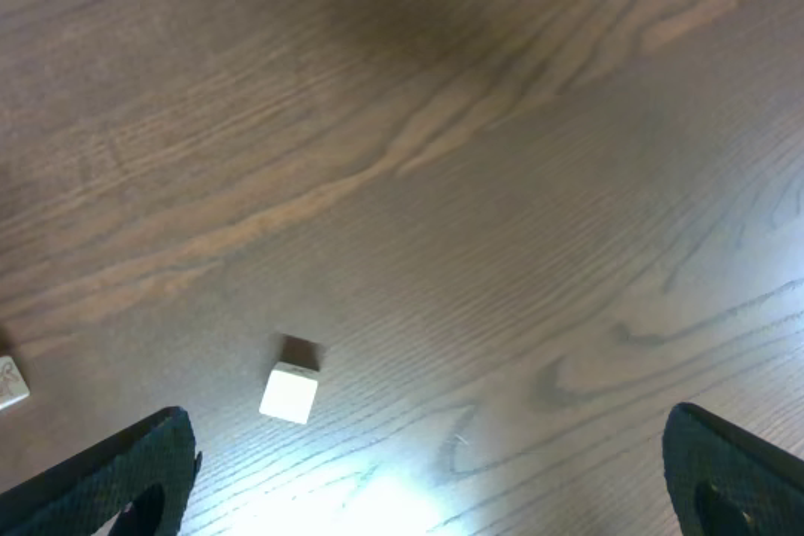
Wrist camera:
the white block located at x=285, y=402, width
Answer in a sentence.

Measured across, the white block located at x=285, y=402 comes to 1.2 inches.

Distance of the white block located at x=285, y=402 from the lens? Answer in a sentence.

The distance between the lens and the white block located at x=285, y=402 is 12.3 inches.

